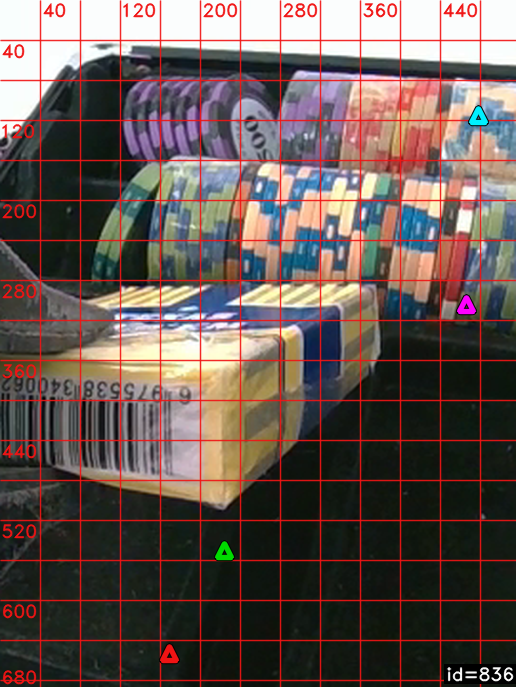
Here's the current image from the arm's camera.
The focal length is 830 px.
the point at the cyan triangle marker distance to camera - 227 millimetres.
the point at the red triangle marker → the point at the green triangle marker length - 29 millimetres.
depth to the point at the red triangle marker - 154 millimetres.
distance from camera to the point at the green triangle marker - 177 millimetres.
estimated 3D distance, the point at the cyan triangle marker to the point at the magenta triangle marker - 57 millimetres.
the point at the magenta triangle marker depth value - 201 millimetres.
